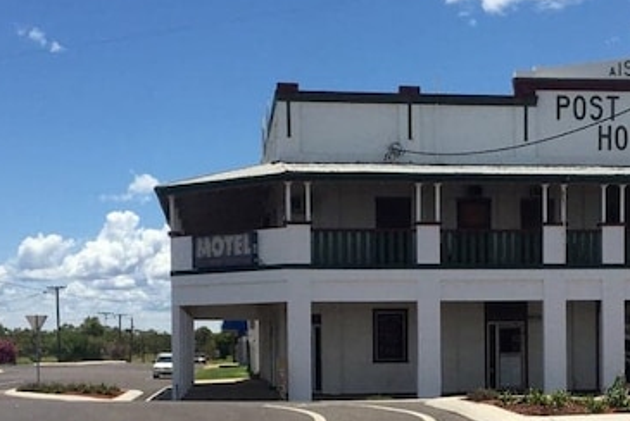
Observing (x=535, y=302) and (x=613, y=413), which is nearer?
(x=613, y=413)

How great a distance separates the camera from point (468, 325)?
30991 millimetres

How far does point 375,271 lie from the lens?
94.5 feet

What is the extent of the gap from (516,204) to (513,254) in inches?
80.9

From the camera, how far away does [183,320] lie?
3199 centimetres

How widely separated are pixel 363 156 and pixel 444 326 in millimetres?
5414

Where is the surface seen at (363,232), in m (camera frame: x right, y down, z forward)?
(1.32, 0.59, 29.55)

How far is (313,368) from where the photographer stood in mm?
30129

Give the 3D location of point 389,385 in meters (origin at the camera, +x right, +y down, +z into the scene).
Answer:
(2.10, 4.97, 30.71)

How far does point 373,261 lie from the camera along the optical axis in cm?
2940

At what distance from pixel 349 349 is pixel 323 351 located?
74cm

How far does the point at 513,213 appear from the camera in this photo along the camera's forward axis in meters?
31.2

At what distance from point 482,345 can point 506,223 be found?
3.58 m

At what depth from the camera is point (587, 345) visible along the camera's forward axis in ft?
102

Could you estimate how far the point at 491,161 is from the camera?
31.4 metres

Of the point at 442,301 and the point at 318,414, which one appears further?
the point at 442,301

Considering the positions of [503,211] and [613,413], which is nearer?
[613,413]

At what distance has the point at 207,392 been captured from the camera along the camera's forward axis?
1423 inches

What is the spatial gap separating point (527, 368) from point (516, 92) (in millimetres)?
8117

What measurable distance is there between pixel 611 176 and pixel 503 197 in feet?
11.3

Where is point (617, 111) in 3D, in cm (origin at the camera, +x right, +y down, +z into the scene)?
(886, -292, 3181)
